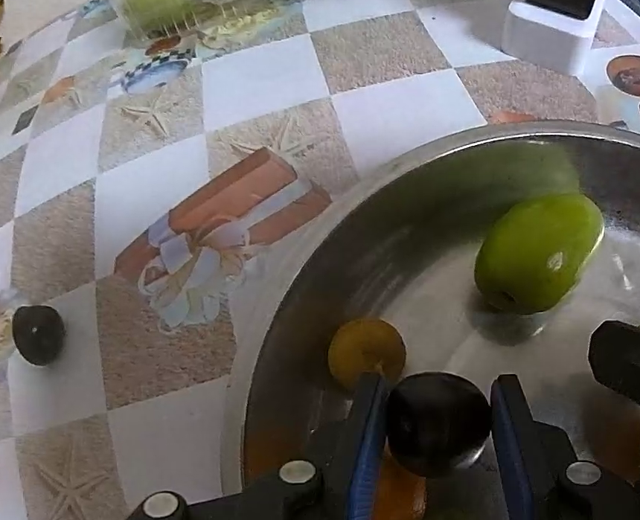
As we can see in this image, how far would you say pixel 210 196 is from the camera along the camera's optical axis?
0.204 metres

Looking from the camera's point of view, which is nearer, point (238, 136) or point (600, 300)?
point (600, 300)

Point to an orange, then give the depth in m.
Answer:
(400,509), 0.111 m

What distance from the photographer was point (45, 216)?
222 millimetres

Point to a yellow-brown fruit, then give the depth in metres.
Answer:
(367,352), 0.140 metres

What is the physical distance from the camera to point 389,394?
114 mm

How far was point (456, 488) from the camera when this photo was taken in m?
0.133

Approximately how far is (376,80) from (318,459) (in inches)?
7.44

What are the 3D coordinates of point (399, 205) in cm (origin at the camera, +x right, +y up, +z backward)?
(2.7, 1.9, -15.7)

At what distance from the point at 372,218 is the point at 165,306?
94mm

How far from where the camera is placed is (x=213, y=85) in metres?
0.238

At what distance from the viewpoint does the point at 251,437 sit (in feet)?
0.414

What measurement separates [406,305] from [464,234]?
1.40 inches

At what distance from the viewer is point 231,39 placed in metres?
0.257

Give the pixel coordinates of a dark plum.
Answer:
[439,425]

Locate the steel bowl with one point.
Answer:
(307, 278)

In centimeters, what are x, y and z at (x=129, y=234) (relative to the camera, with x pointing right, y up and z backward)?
(-9.1, 1.2, -20.4)

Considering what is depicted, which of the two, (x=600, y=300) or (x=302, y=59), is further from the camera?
(x=302, y=59)

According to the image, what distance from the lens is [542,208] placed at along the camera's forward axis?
13.9cm

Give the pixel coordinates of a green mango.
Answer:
[538,254]

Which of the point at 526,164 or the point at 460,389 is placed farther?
the point at 526,164

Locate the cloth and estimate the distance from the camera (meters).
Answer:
[66,402], 0.175 meters

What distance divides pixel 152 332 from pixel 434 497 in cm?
12.5
